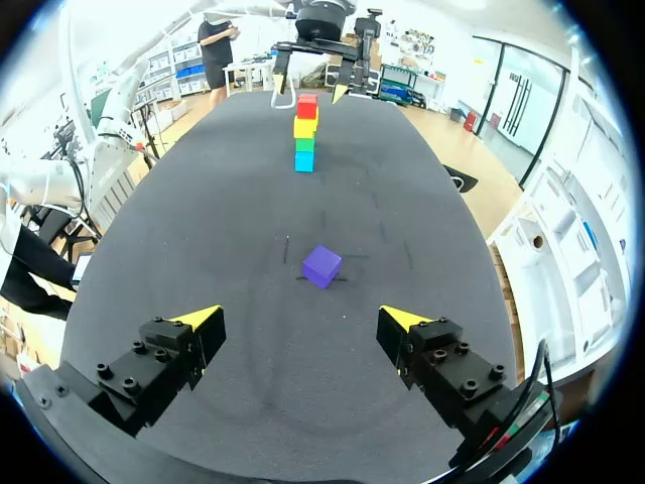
**Question:** Tell me how far it is between the small purple cube at (320, 266) and the spot at (312, 283).
(A) 3.1 centimeters (B) 1.5 centimeters
**Answer:** (A) 3.1 centimeters

**Question:** Looking at this photo, what's the depth of the small purple cube at (320, 266)?
(A) 21.2 centimeters (B) 14.4 centimeters
**Answer:** (A) 21.2 centimeters

**Question:** What's farther from the viewpoint: the spot at (223, 78) or the spot at (218, 402)?
(A) the spot at (218, 402) (B) the spot at (223, 78)
**Answer:** (B) the spot at (223, 78)

